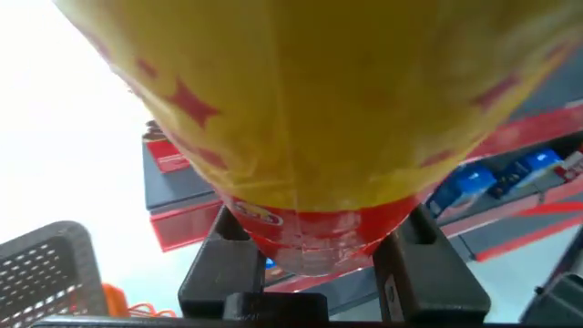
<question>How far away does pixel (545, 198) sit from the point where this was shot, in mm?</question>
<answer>816 millimeters</answer>
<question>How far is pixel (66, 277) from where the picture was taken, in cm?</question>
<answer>32.9 centimeters</answer>
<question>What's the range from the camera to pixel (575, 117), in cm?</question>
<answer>39.5 centimeters</answer>
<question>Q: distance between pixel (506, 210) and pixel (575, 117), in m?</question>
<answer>0.479 meters</answer>
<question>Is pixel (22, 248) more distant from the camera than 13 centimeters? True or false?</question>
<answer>true</answer>
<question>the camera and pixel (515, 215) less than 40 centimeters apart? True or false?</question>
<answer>false</answer>
